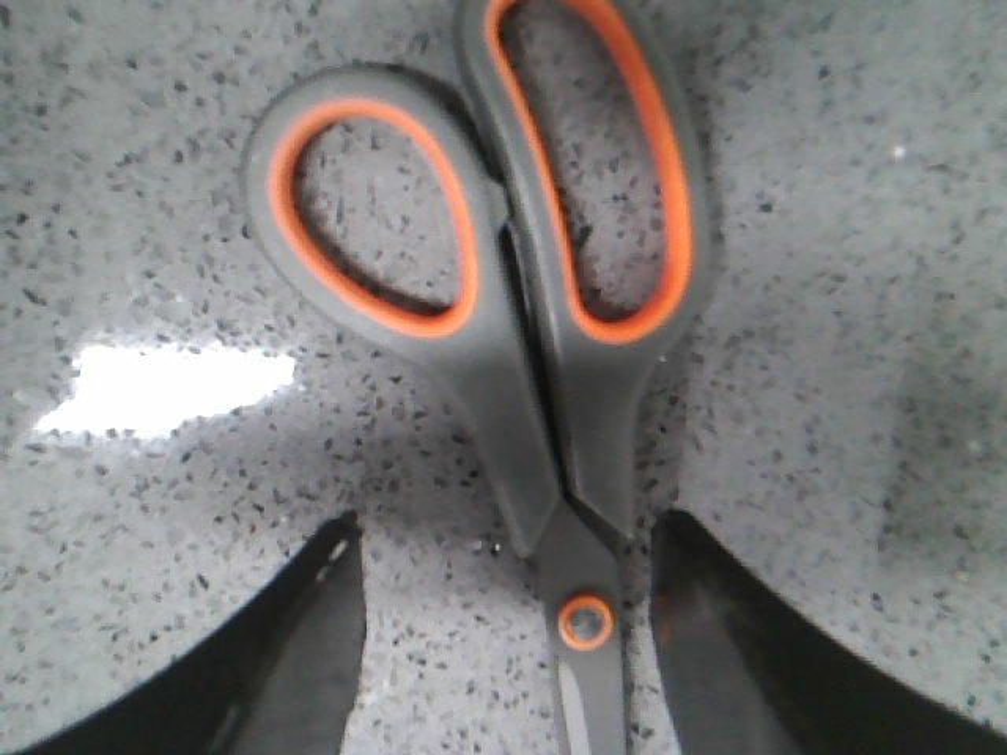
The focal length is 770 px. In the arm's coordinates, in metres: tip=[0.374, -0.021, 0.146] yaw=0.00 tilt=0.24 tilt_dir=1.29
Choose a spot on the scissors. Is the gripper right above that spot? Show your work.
Scissors: at (543, 376)
Spot straight below the gripper: (501, 510)
Error right in the image ≈ 0.009 m
Error up in the image ≈ 0.025 m
Image right, in the arm's axes = (cos(yaw), sin(yaw)) = (cos(0.00), sin(0.00)) = (1.000, 0.000)
Image up, in the arm's axes = (-sin(yaw), cos(yaw)) = (0.000, 1.000)
Move = error right * image right + error up * image up = 0.009 * (1.000, 0.000) + 0.025 * (0.000, 1.000) = (0.009, 0.025) m
New position = tip + move = (0.374, -0.021) + (0.009, 0.025) = (0.383, 0.004) m
Length of the move = sqrt(0.009^2 + 0.025^2) = 0.027 m
Lined up (within 0.02 m)? 0.027 >= 0.02, so no
